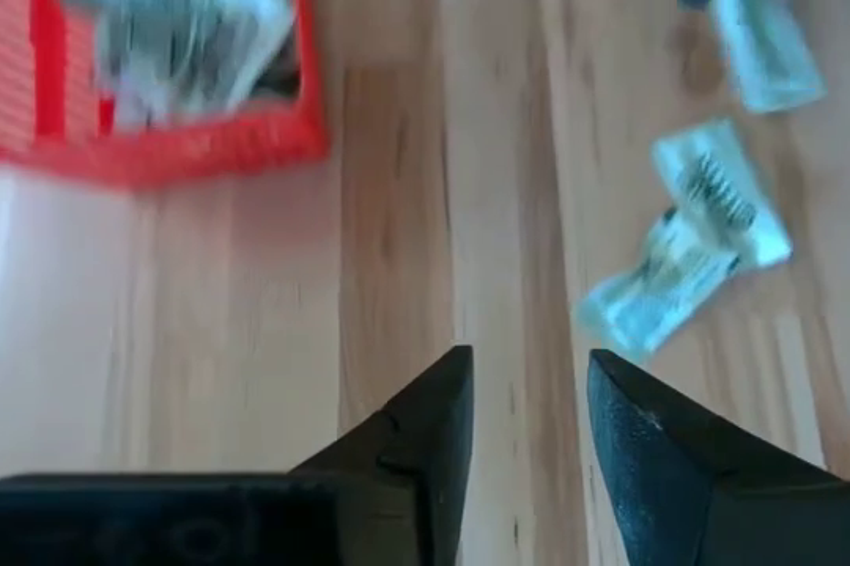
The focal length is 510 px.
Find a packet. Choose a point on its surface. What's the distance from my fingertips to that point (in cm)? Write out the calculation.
Where the fingertips would meet: at (539, 377), depth ~ 11.0 cm
Packet: at (776, 76), depth ~ 21.2 cm
Ahead = object depth - fingertip depth = 21.2 - 11.0 = 10.2 cm
Right of the fingertips ~ 10.9 cm
Down from the fingertips ~ -10.8 cm
Distance = sqrt(ahead**2 + right**2 + down**2) = sqrt(10.2**2 + 10.9**2 + (-10.8)**2) = 18.4 cm
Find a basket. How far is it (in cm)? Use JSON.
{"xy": [49, 117], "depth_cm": 18.1}
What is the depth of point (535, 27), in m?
0.216
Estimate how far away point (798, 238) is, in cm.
19.8
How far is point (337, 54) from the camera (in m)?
0.213
